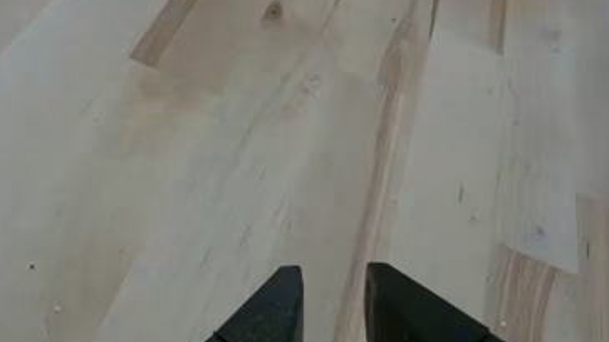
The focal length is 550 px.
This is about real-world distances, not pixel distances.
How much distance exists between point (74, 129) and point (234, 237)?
0.075 m

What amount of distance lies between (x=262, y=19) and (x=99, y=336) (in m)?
0.171

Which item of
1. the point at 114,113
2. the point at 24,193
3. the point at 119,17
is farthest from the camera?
the point at 119,17

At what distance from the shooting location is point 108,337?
0.169 meters

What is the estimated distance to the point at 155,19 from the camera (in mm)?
252

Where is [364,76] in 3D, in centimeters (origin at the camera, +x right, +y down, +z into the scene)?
(2.9, -4.7, 27.2)

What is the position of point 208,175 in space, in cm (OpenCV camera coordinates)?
(-3.8, 0.2, 21.4)

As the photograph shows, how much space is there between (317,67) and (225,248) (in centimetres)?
10.9

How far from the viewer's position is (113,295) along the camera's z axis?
0.579ft

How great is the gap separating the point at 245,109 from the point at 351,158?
0.166 ft

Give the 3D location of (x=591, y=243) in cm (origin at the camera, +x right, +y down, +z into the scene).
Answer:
(13.2, 3.4, 25.3)

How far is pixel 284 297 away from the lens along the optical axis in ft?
0.285

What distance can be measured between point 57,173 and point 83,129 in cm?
2.2

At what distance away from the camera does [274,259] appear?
0.201 metres

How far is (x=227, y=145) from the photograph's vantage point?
0.735 ft

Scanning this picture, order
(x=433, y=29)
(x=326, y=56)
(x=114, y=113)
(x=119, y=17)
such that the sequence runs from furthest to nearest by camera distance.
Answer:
(x=433, y=29)
(x=326, y=56)
(x=119, y=17)
(x=114, y=113)

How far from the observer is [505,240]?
0.784 ft

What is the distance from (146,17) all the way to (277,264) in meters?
0.133

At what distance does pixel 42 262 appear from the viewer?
176mm

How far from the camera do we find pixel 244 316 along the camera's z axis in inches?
3.14

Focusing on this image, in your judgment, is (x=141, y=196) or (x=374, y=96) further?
(x=374, y=96)

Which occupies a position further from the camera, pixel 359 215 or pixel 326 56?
pixel 326 56
